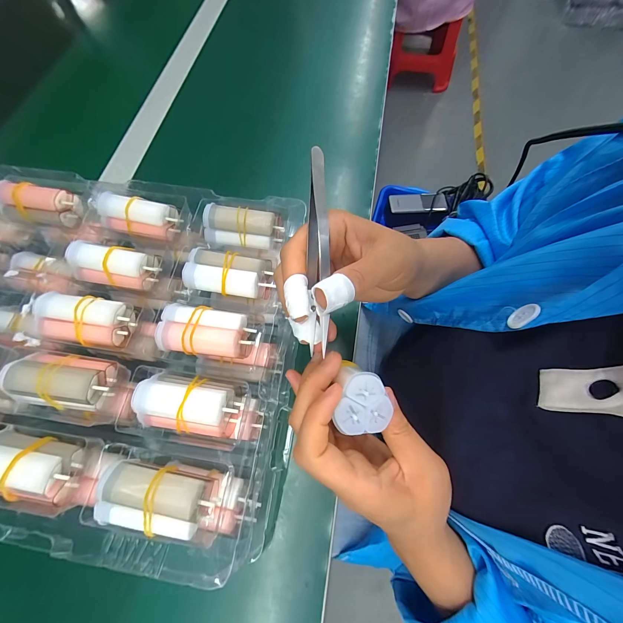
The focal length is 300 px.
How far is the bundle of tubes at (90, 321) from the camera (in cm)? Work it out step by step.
Edge pixels: (30, 309), (135, 329)
Physical size ≈ 8.3 cm
Size in pixels = √((135 − 30)² + (329 − 309)²) = 107 px
Depth = focal length × physical size ÷ size in pixels = 300 × 8.3 ÷ 107 = 23.3 cm
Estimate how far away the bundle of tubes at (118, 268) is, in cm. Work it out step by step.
Edge pixels: (64, 256), (158, 274)
Physical size ≈ 8.0 cm
Size in pixels = √((158 − 64)² + (274 − 256)²) = 96 px
Depth = focal length × physical size ÷ size in pixels = 300 × 8.0 ÷ 96 = 25.0 cm
